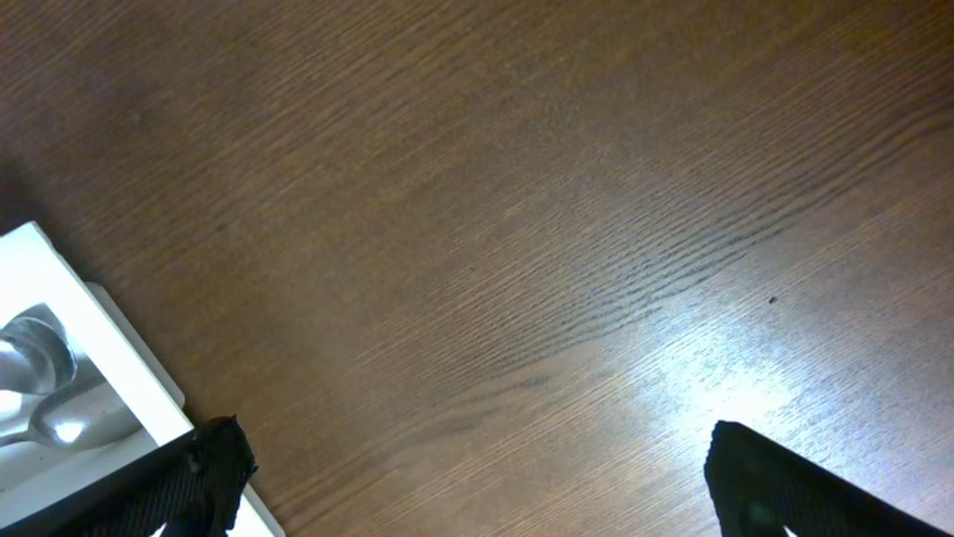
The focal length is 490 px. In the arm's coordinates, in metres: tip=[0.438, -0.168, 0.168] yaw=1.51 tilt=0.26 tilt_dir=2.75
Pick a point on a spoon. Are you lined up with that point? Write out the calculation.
Spoon: at (81, 418)
Spot straight below the gripper: (446, 274)
Error right in the image ~ -0.190 m
Error up in the image ~ -0.072 m
Image right, in the arm's axes = (cos(yaw), sin(yaw)) = (cos(1.51), sin(1.51)) = (0.061, 0.998)
Image up, in the arm's axes = (-sin(yaw), cos(yaw)) = (-0.998, 0.061)
Move = error right * image right + error up * image up = -0.190 * (0.061, 0.998) + (-0.072) * (-0.998, 0.061) = (0.060, -0.194) m
New position = tip + move = (0.438, -0.168) + (0.060, -0.194) = (0.498, -0.362) m
Length of the move = sqrt(0.060**2 + (-0.194)**2) = 0.203 m
Lined up (within 0.02 m)? 0.203 >= 0.02, so no
